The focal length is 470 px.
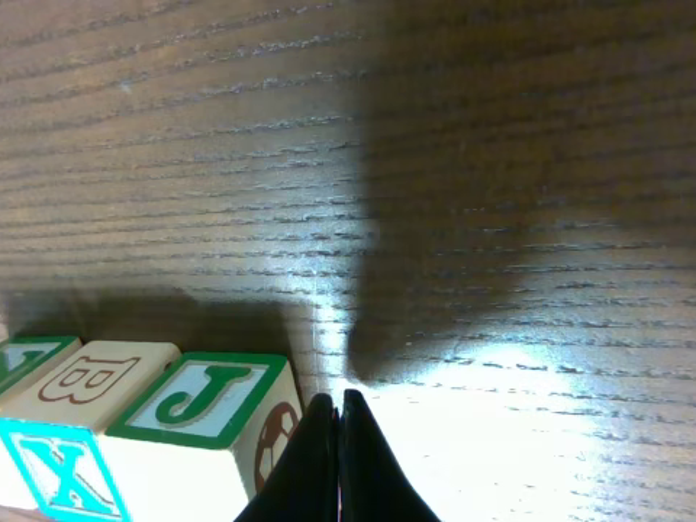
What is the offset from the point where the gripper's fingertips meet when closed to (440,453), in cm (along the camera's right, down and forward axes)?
(2.5, 0.9, 1.1)

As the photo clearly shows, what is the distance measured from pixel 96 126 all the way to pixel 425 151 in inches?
2.68

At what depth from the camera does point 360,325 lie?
98 mm

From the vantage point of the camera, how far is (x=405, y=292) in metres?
0.092

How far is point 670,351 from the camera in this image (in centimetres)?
8.3

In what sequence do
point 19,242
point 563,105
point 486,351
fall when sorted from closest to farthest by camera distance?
1. point 563,105
2. point 486,351
3. point 19,242

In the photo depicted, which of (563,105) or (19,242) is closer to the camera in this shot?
(563,105)

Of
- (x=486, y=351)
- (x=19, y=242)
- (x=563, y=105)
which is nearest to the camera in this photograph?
(x=563, y=105)

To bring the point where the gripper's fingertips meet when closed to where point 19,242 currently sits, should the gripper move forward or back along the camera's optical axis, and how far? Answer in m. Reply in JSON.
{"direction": "forward", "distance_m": 0.021}

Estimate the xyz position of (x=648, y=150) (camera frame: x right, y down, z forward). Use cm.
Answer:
(4.5, -1.7, 7.2)

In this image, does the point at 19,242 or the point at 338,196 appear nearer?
the point at 338,196

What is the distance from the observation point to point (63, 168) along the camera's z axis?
0.103 meters

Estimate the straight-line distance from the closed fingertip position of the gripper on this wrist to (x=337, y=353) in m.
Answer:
0.016

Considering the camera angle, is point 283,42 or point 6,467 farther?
point 6,467

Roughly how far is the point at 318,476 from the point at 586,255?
56mm

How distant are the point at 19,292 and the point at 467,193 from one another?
119mm

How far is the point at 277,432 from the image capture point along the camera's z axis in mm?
97

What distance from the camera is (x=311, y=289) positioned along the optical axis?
98mm

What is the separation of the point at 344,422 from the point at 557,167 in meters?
0.054

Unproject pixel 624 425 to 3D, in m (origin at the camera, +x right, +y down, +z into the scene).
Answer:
(0.053, 0.031, 0.091)

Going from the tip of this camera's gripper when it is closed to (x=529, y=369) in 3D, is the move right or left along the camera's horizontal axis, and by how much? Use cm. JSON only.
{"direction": "right", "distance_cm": 3.9}

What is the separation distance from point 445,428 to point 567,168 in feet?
0.195

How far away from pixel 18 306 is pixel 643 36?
0.152 metres

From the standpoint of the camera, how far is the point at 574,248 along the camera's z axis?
80 mm

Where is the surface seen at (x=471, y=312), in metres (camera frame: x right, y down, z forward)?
(0.023, 0.010, 0.090)

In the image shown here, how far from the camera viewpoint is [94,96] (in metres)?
0.093

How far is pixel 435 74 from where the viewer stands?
75 mm
